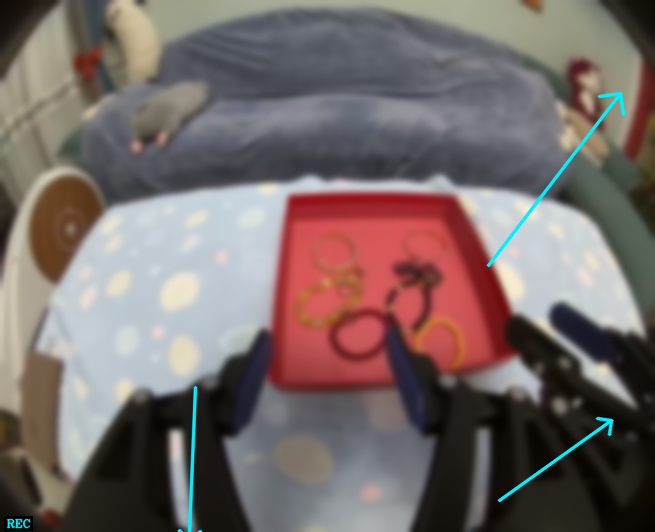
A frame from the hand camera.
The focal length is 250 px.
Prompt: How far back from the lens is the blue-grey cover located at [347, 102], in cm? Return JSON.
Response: {"result_cm": 82.7}

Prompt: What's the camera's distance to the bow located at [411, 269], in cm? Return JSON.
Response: {"result_cm": 29.5}

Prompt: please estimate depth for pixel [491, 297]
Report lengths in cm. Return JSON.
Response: {"result_cm": 24.5}

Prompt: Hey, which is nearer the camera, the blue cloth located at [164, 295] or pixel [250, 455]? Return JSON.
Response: {"result": "pixel [250, 455]"}

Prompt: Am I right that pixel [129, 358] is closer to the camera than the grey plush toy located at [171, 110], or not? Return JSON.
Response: {"result": true}

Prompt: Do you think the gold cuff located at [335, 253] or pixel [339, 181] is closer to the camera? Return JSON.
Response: {"result": "gold cuff located at [335, 253]"}

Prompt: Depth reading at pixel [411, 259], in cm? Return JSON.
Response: {"result_cm": 30.1}

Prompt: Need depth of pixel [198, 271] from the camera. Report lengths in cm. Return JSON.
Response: {"result_cm": 30.8}

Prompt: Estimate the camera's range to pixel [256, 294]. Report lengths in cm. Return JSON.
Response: {"result_cm": 28.7}

